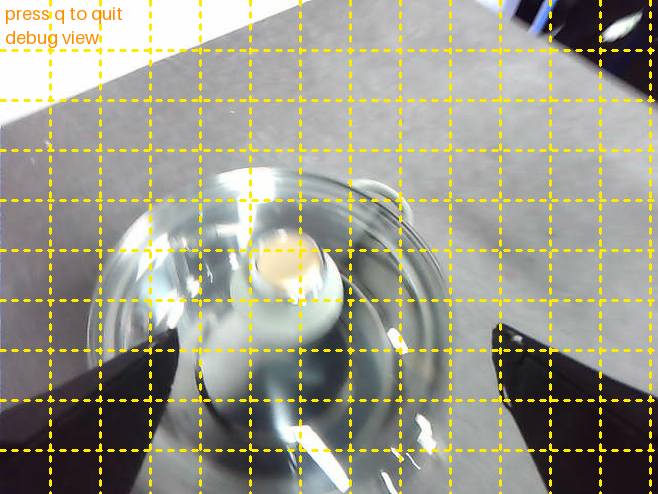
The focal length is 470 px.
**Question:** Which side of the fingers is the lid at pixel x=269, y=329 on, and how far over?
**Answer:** 4.1 cm to the left, approximately.

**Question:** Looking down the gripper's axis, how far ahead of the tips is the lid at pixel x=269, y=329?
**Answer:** It's 13.2 cm.

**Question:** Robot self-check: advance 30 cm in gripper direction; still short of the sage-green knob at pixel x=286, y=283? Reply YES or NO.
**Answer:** NO

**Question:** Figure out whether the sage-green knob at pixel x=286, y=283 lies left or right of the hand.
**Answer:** For the sage-green knob at pixel x=286, y=283, it's left.

